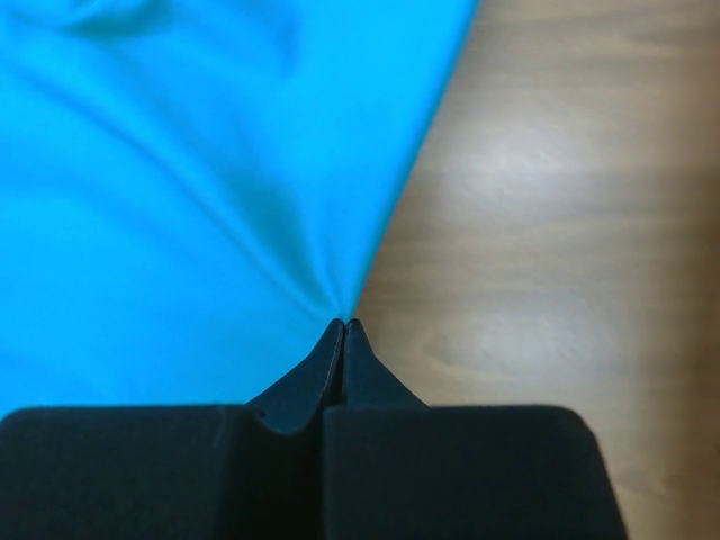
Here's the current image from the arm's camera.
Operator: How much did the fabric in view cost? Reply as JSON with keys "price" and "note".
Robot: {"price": null, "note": "can't tell the price from a photo"}
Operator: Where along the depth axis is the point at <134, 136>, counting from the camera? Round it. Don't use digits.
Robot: eight inches
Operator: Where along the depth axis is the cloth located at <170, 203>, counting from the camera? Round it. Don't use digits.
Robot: eight inches
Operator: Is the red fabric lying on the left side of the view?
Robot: There is fabric on the left, but it's bright blue, not red.
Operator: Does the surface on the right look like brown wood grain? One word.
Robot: Yes
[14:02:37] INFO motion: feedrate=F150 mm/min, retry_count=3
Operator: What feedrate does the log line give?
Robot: The log line gives a feedrate of F150 mm/min.
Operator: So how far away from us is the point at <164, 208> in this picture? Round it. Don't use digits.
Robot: eight inches
